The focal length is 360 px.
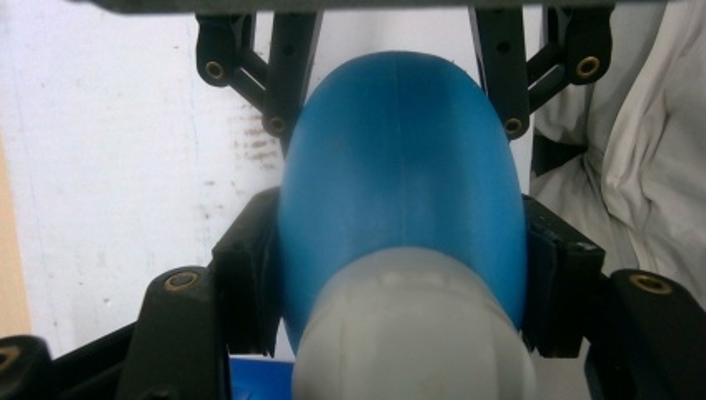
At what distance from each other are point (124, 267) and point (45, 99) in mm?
178

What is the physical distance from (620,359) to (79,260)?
45.0 cm

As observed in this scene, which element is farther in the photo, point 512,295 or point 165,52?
point 165,52

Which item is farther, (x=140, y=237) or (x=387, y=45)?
(x=140, y=237)

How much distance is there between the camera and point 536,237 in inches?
2.99

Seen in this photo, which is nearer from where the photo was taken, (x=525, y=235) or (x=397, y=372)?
(x=397, y=372)

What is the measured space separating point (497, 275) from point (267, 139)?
289mm

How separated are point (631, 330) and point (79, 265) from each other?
45.4cm

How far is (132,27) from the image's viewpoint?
32.4 centimetres

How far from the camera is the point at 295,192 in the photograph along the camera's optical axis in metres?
0.074

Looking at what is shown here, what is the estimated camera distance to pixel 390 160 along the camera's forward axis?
0.213 feet

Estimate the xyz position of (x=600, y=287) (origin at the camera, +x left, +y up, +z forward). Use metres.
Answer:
(-0.048, -0.017, 0.070)

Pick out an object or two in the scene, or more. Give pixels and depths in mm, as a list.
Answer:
- blue bottle (400, 167): 65 mm
- pale grey cap (408, 334): 53 mm

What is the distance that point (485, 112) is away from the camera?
0.236 feet

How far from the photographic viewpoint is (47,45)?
0.336m

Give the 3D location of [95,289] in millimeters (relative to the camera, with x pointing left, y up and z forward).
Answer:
(267, -92, 372)

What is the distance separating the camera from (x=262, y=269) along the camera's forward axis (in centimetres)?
7.2

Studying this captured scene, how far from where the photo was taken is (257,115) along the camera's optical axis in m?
0.325
